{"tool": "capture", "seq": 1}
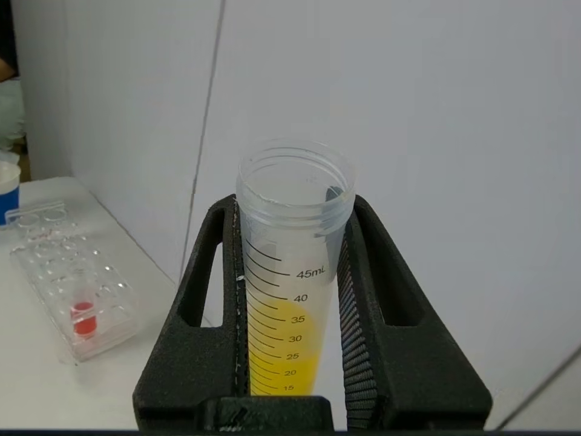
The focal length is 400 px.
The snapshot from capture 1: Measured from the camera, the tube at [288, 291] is 11.9 centimetres away.
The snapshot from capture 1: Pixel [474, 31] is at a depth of 26.3 centimetres.
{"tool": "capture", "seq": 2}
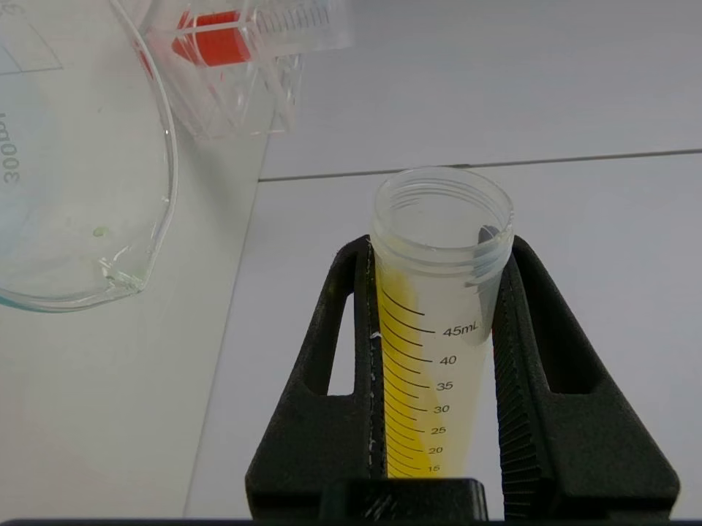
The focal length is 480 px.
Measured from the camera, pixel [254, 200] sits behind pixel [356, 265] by 32.5 centimetres.
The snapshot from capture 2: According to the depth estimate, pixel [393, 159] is 42.9 centimetres from the camera.
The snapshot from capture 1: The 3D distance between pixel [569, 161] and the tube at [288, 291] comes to 21.6 centimetres.
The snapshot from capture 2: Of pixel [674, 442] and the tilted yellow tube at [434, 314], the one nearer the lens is the tilted yellow tube at [434, 314].
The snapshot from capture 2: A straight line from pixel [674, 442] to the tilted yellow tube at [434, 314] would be 25.8 centimetres long.
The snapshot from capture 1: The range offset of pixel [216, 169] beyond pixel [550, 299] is 19.4 centimetres.
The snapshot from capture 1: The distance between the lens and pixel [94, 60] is 59.7 centimetres.
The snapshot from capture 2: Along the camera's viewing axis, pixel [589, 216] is 35.7 centimetres out.
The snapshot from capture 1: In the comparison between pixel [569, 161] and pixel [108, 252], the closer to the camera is pixel [569, 161].
